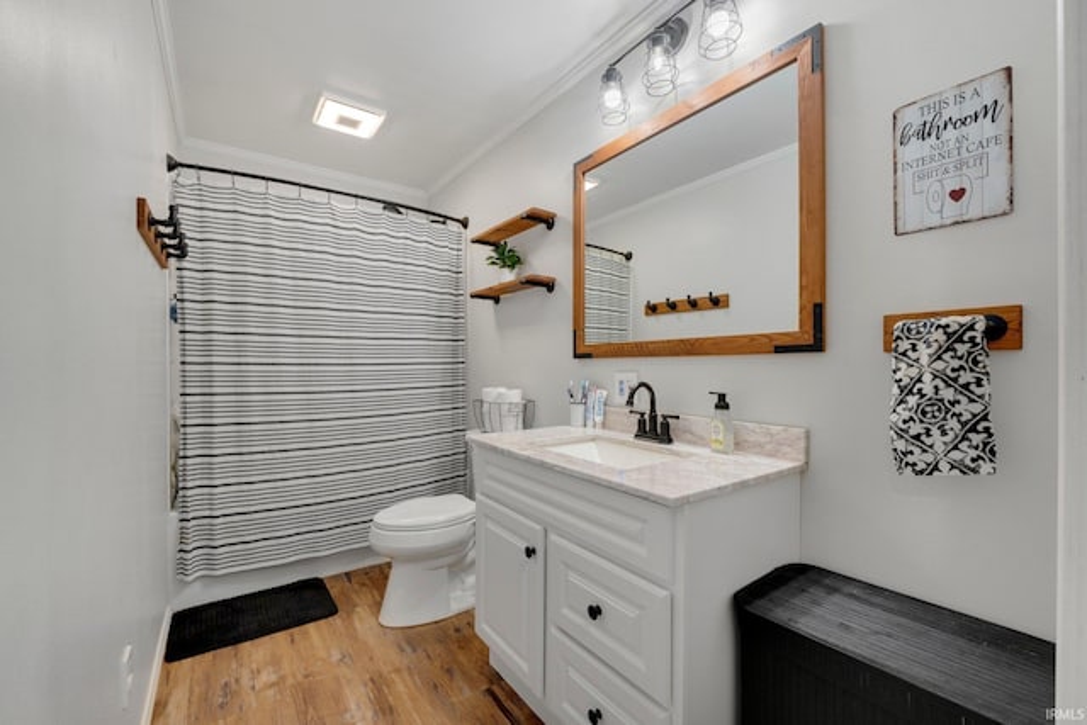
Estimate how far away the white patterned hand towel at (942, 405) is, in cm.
94.0
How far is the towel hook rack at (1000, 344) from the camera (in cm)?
93.8
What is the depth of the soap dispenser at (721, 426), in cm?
136.7
